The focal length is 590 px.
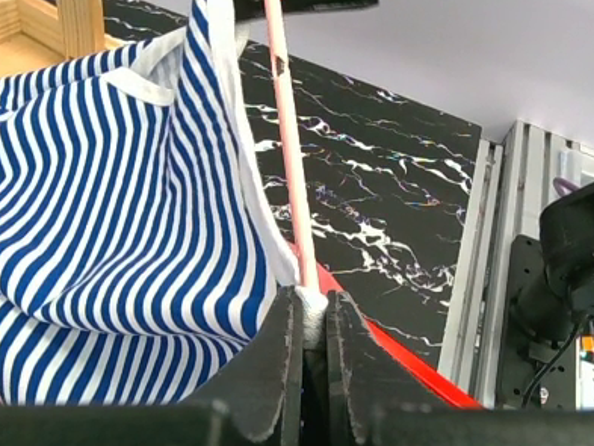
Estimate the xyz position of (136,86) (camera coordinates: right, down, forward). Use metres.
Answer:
(-0.071, -0.060, 0.267)

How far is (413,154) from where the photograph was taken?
0.684 meters

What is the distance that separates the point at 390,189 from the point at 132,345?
446 mm

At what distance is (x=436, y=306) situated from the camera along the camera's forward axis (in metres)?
0.550

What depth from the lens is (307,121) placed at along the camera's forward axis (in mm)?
686

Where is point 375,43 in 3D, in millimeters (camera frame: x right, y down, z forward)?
(100, -229, 746)

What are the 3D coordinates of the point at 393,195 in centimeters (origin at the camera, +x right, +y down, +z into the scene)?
(10.5, -2.9, 63.3)

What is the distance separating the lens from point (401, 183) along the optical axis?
0.647 metres

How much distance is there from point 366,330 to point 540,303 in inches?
17.74

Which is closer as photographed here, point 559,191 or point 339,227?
point 339,227

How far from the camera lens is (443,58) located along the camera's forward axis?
73.3 cm

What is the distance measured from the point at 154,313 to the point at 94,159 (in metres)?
0.088

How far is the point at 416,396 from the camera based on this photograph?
0.268 feet

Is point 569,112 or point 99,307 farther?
point 569,112

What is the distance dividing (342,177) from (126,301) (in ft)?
1.431

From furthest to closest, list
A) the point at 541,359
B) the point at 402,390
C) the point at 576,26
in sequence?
the point at 576,26 > the point at 541,359 > the point at 402,390

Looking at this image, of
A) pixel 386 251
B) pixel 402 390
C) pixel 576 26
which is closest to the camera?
pixel 402 390

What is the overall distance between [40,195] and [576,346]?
0.480 metres

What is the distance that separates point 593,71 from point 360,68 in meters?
0.287

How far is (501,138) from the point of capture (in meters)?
0.781

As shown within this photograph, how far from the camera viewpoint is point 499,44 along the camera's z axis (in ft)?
2.294

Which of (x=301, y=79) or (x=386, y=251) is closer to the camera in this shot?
(x=386, y=251)

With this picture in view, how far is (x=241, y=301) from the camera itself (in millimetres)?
197
